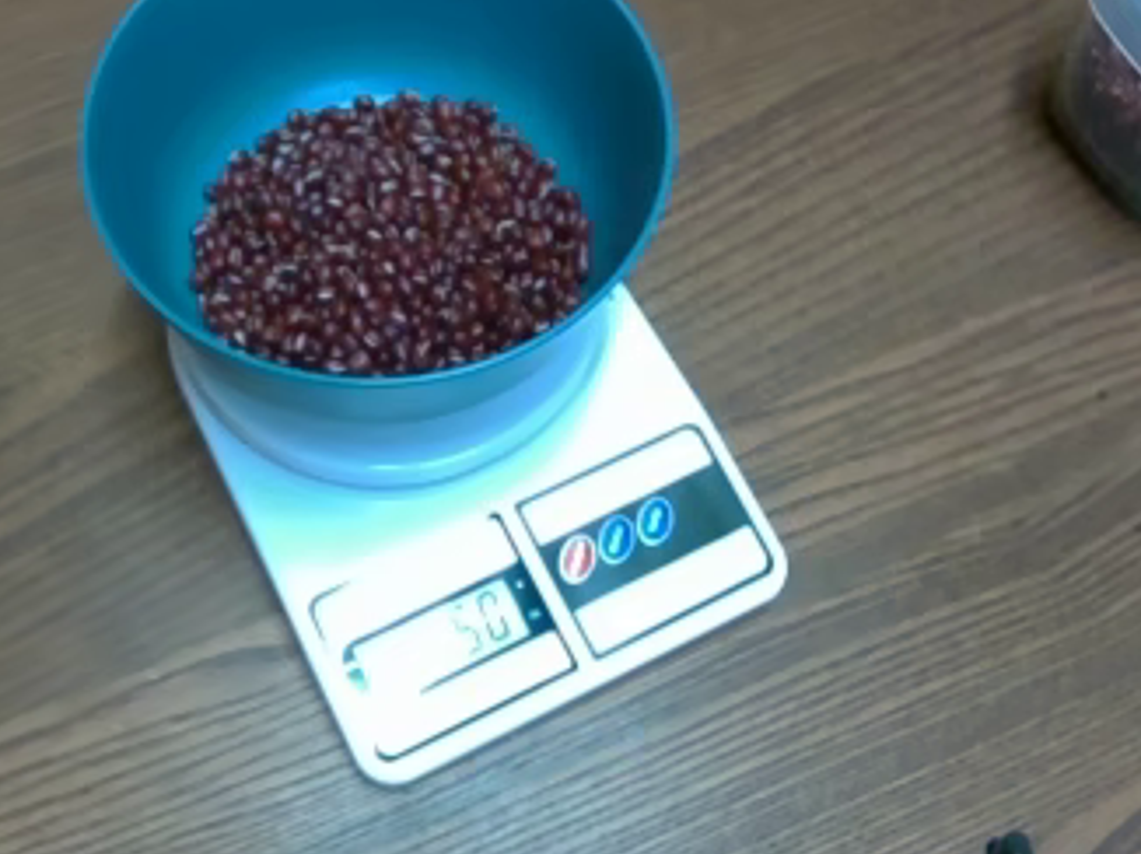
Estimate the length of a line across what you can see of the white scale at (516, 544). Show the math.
Actual span ≈ 15.1 cm
Edges: (268, 568), (680, 375)
Span in pixels = sqrt((680 - 268)^2 + (568 - 375)^2) = 455 px
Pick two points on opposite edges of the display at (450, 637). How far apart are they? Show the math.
Actual span ≈ 5.3 cm
Edges: (364, 678), (519, 605)
Span in pixels = sqrt((519 - 364)^2 + (678 - 605)^2) = 171 px
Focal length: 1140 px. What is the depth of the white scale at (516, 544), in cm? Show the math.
Depth = focal length * actual span / span in pixels = 1140 * 15.1 / 455 = 37.8 cm
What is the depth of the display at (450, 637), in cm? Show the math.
Depth = focal length * actual span / span in pixels = 1140 * 5.3 / 171 = 35.3 cm
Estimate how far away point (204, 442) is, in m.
0.398
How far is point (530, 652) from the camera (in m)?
0.355
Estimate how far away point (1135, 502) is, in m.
0.391
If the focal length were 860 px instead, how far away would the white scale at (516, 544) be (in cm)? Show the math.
Depth = focal length * actual span / span in pixels = 860 * 15.1 / 455 = 28.5 cm
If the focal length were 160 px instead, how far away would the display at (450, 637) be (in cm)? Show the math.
Depth = focal length * actual span / span in pixels = 160 * 5.3 / 171 = 5.0 cm
